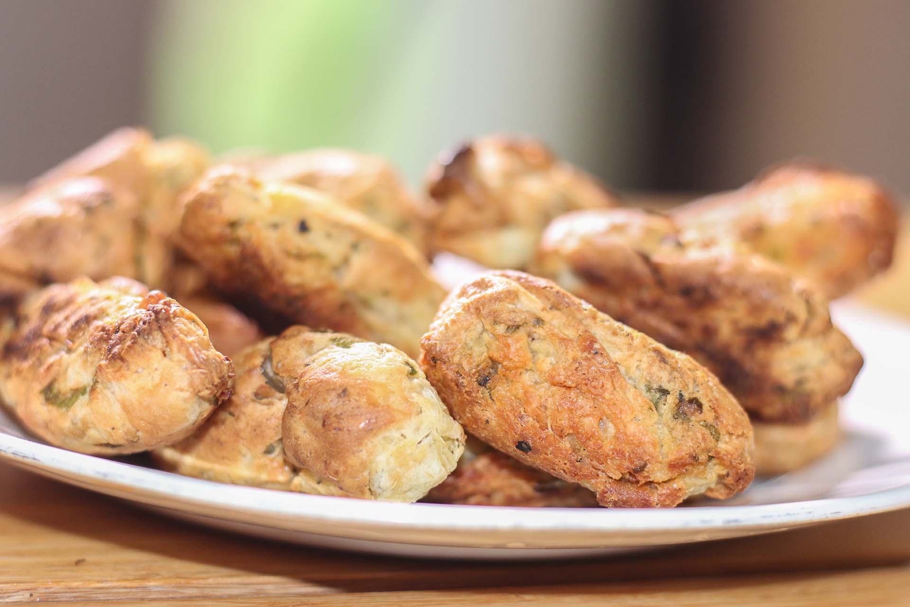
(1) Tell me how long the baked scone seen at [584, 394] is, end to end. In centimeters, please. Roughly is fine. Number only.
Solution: 7
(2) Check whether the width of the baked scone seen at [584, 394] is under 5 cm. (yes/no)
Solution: yes
